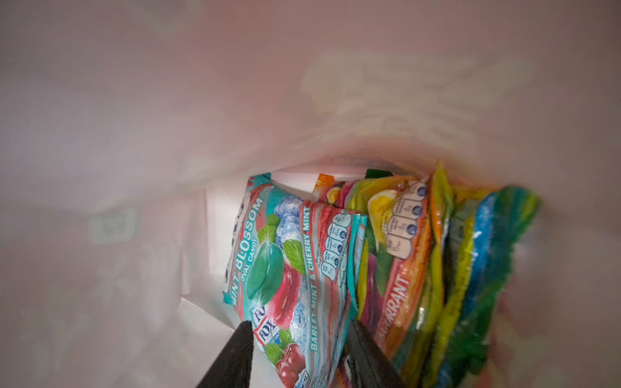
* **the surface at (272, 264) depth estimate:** 15.2 cm
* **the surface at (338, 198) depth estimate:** 13.7 cm
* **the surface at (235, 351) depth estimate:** 7.5 cm
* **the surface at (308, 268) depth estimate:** 13.4 cm
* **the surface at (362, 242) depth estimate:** 11.1 cm
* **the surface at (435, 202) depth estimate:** 8.9 cm
